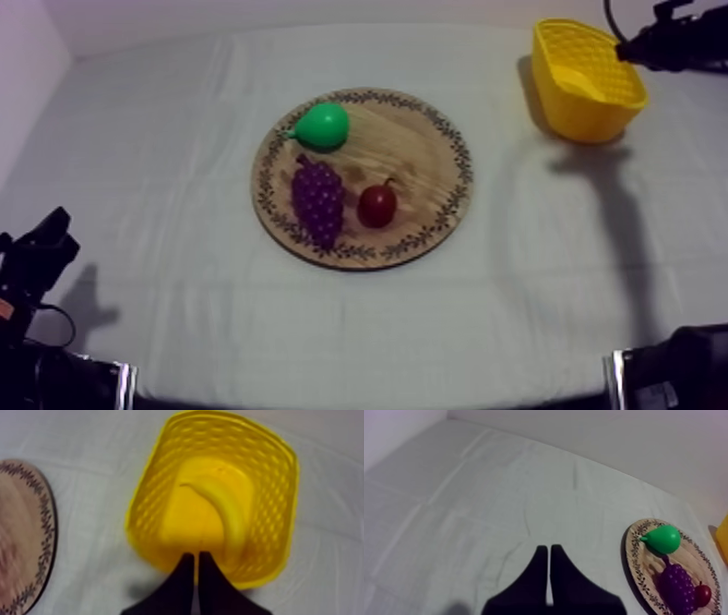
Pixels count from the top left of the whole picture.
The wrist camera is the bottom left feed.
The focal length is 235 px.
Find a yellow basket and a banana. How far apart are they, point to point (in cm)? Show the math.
Yellow basket: at (280, 481), depth ≈ 31.0 cm
Banana: at (222, 507), depth ≈ 35.4 cm
Offset in the image plane ≈ 8.5 cm
Depth offset = 35.4 - 31.0 = 4.4 cm
Straight-line distance = sqrt(offset in the image plane^2 + depth offset^2) = sqrt(8.5^2 + 4.4^2) = 9.6 cm
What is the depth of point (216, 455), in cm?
36.0
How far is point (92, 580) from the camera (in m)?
0.297
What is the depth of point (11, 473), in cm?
31.4
